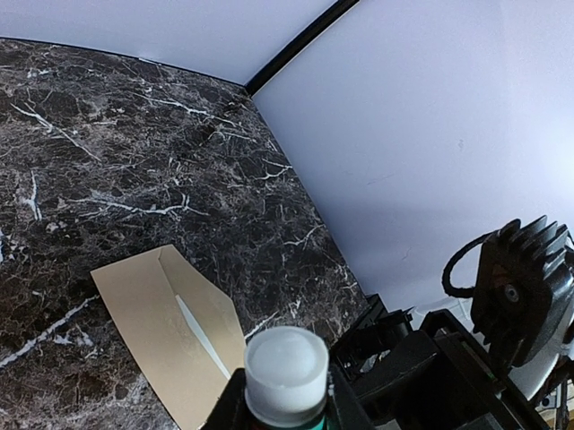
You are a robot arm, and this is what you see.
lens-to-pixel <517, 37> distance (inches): 19
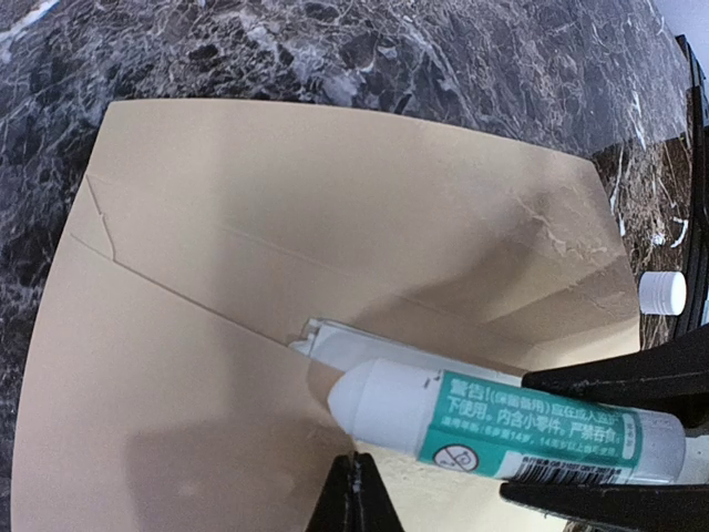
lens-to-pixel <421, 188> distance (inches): 4
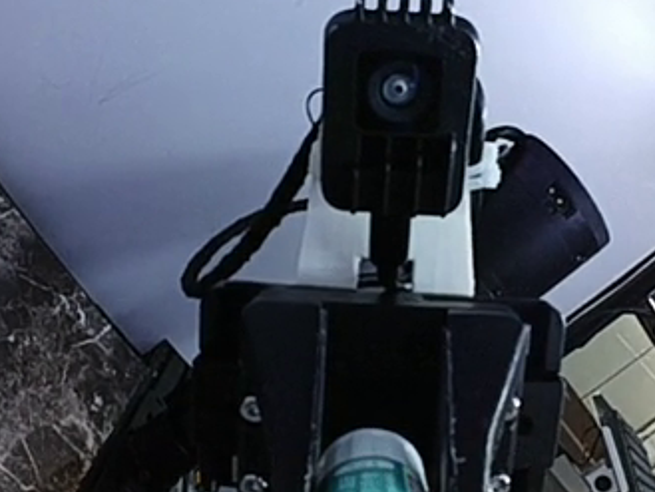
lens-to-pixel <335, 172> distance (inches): 7
